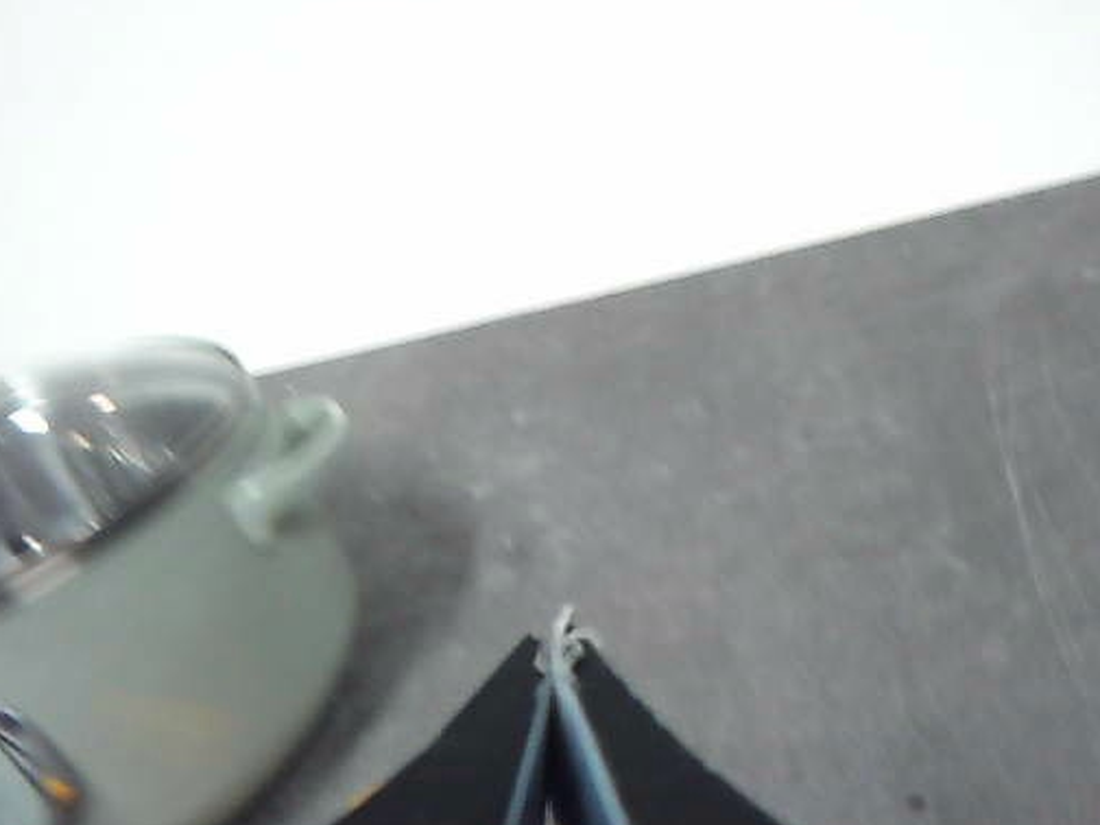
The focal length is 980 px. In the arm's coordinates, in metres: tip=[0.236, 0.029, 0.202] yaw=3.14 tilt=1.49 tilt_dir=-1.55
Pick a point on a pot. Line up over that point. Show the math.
Pot: pixel (112, 625)
Where the gripper would land: below the image
Gap right in the image: about -0.165 m
Gap up in the image: about 0.156 m
Image right, in the arm's axes = (cos(yaw), sin(yaw)) = (cos(3.14), sin(3.14)) = (-1.000, 0.002)
Image up, in the arm's axes = (-sin(yaw), cos(yaw)) = (-0.002, -1.000)
Move = gap right * image right + gap up * image up = -0.165 * (-1.000, 0.002) + 0.156 * (-0.002, -1.000) = (0.165, -0.156) m
Target = tip + move = (0.236, 0.029) + (0.165, -0.156) = (0.401, -0.127) m
Length of the move = sqrt(0.165^2 + (-0.156)^2) = 0.227 m
Already lined up (within 0.02 m)? 0.227 >= 0.02, so no
